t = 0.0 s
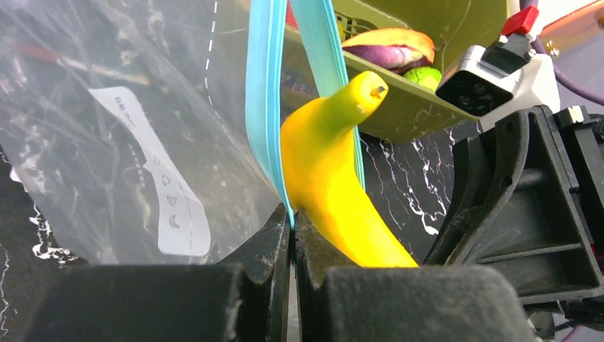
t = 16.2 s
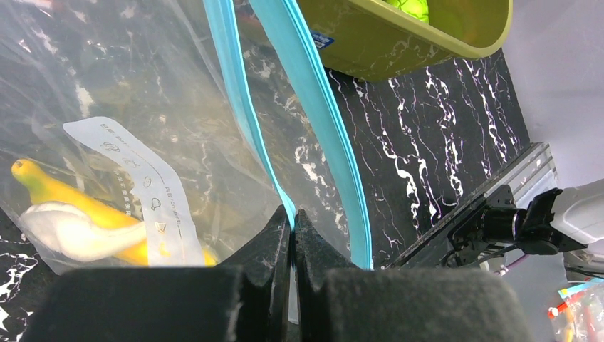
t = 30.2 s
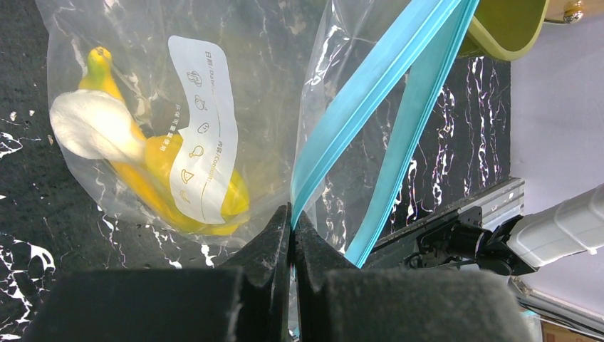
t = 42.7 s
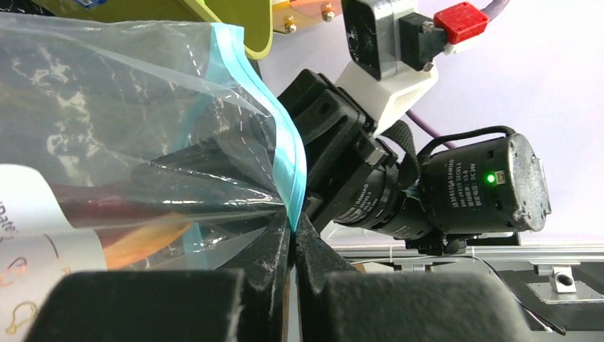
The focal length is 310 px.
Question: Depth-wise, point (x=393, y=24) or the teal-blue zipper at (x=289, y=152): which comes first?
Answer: The teal-blue zipper at (x=289, y=152)

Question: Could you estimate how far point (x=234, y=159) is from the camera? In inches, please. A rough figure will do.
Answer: 6 in

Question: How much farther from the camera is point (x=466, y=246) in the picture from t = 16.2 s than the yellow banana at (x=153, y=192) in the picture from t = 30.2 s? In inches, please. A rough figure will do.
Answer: 10 in

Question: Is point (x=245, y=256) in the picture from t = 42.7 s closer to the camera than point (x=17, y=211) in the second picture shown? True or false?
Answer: True

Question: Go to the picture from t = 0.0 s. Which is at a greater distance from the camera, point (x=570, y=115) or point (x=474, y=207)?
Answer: Point (x=474, y=207)

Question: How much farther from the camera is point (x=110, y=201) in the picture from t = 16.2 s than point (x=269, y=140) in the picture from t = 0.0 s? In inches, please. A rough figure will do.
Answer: 6 in

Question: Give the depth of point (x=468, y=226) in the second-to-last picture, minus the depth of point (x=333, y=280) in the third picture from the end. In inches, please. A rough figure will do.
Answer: 20 in

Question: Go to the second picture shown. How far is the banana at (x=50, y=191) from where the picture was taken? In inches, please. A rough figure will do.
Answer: 10 in

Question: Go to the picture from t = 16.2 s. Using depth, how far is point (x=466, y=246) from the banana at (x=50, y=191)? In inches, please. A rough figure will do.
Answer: 22 in

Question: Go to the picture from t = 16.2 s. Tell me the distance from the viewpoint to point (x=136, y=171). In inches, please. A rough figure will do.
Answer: 11 in

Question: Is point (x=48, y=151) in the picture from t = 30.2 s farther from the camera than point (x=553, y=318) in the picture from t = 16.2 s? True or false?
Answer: False

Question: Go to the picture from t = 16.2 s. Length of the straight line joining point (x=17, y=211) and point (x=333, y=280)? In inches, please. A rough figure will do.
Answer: 13 in

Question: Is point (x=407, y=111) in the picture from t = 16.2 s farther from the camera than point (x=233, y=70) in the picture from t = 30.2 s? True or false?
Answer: True

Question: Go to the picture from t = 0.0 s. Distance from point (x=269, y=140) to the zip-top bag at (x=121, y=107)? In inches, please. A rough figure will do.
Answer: 12 in

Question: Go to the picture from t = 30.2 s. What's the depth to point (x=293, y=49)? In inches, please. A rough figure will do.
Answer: 14 in

